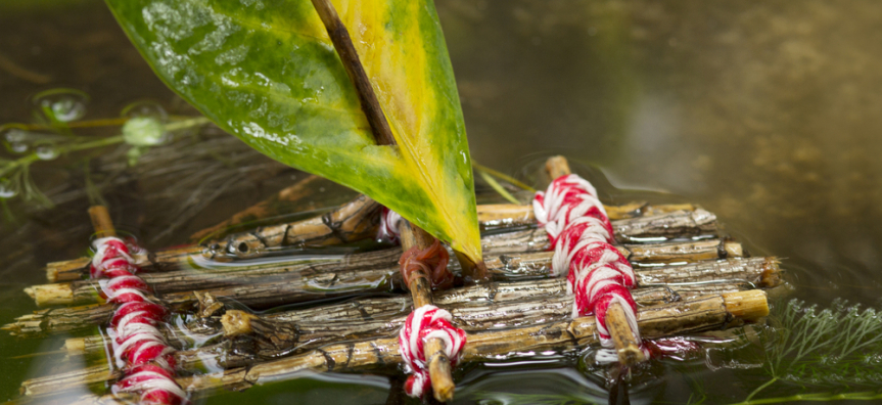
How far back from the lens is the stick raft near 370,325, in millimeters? 165 mm.
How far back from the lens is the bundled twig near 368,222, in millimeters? 202 mm.
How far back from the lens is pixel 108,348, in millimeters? 170 mm.
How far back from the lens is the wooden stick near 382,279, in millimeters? 186 mm.
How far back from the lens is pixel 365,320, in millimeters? 167 mm.
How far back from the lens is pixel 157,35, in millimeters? 134 mm.
